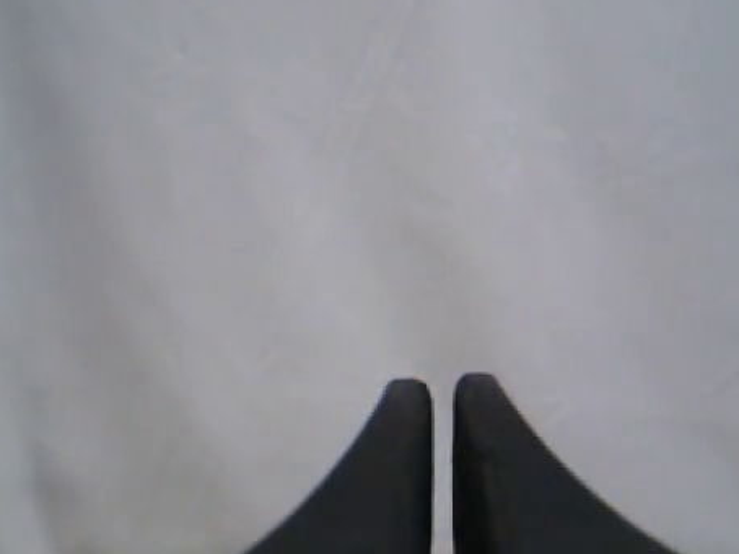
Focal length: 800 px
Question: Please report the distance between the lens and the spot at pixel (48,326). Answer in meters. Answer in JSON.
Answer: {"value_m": 0.765}

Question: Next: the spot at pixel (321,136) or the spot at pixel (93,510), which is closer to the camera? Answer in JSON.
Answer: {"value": "spot at pixel (321,136)"}

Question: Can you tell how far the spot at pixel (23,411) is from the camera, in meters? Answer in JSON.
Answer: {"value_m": 0.791}

